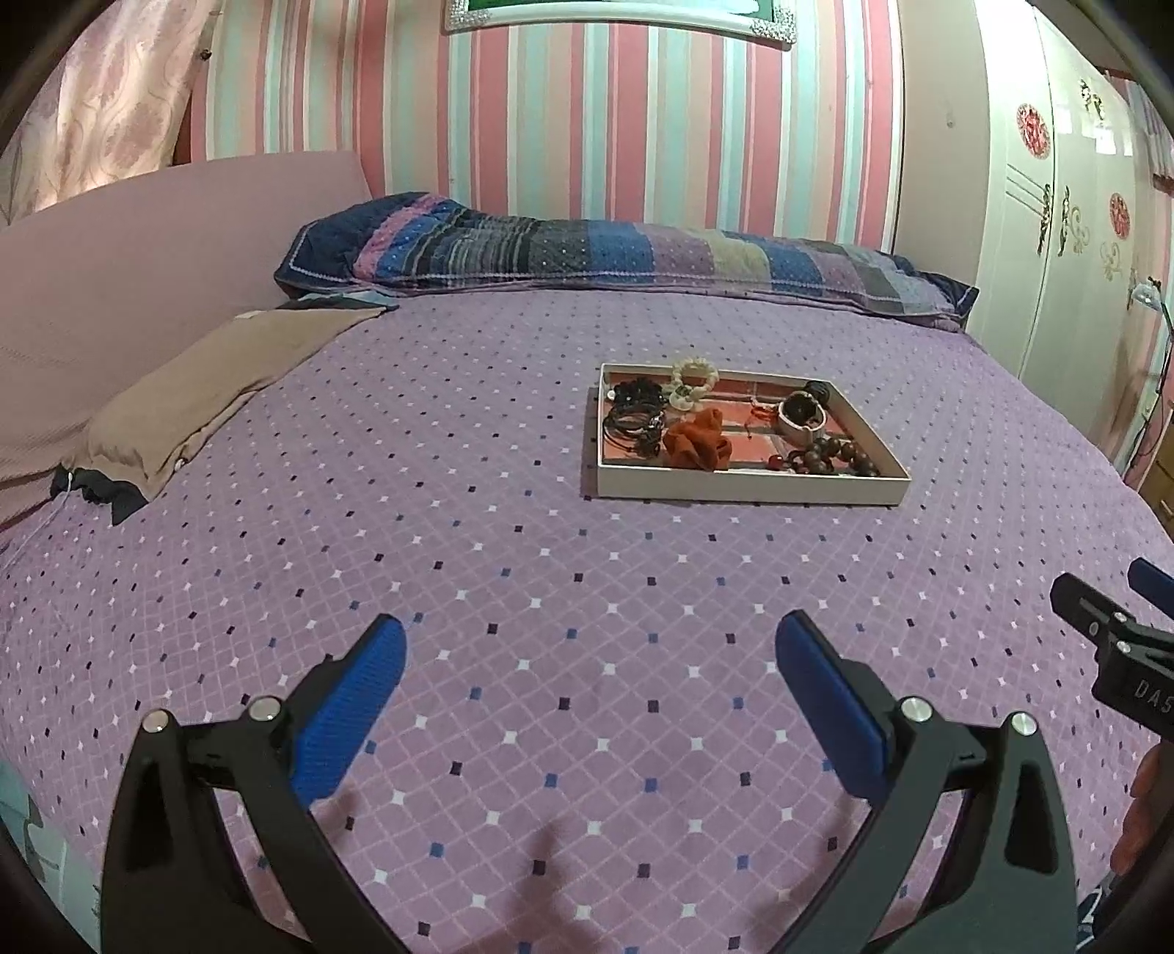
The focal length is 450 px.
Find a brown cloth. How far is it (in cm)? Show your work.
Pixel: (695, 442)
Edge pixels: (667, 454), (725, 436)
Span in the image = √((725 − 667)² + (454 − 436)²) = 61 px
True span ≈ 5.4 cm
Distance from the camera = focal length × true span / span in the image = 450 × 5.4 / 61 = 39.8 cm
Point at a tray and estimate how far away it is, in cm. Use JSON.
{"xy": [625, 475], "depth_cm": 39.9}
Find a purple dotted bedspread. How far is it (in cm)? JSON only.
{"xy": [593, 763], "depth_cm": 21.5}
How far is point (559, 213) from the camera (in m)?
1.555
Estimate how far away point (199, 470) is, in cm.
43.4
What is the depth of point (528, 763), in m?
0.214
